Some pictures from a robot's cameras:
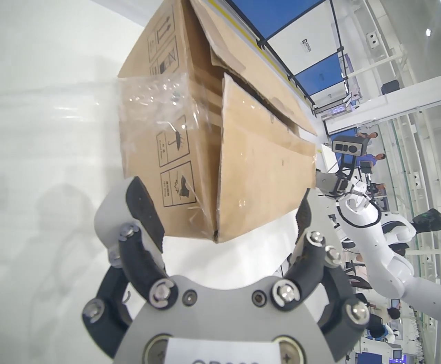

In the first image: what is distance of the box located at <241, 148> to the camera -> about 14.0 centimetres
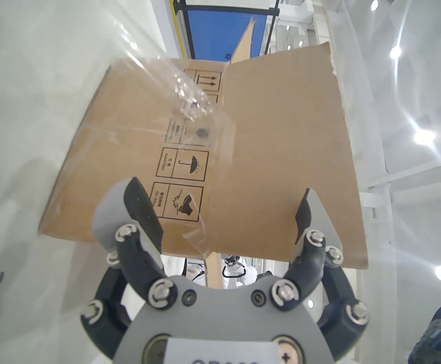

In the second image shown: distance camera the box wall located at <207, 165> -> about 16.1 centimetres
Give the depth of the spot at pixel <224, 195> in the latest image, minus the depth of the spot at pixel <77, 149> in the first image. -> -4.7 centimetres
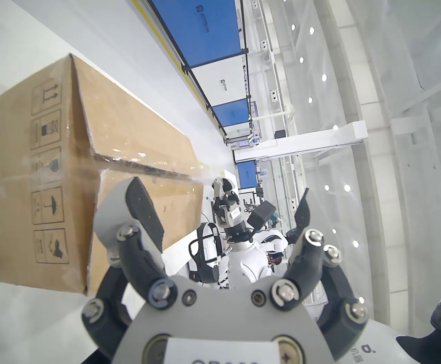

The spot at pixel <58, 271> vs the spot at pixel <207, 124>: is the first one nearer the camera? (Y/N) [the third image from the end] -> N
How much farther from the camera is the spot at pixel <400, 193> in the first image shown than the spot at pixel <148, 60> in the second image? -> 463.5 centimetres
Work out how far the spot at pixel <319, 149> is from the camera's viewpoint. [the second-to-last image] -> about 14.3 centimetres
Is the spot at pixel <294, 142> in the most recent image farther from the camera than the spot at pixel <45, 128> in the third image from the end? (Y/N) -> Y
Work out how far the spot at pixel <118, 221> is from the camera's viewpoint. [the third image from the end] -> about 8.1 centimetres
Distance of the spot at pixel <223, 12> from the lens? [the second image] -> about 174.1 centimetres
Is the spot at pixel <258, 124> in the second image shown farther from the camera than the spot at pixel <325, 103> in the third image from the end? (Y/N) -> N
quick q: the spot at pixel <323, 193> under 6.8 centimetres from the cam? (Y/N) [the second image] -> N
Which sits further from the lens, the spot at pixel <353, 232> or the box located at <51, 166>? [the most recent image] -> the spot at pixel <353, 232>
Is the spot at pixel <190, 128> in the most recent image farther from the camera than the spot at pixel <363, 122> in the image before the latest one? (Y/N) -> N
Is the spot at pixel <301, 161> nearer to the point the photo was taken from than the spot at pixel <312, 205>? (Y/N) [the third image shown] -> N
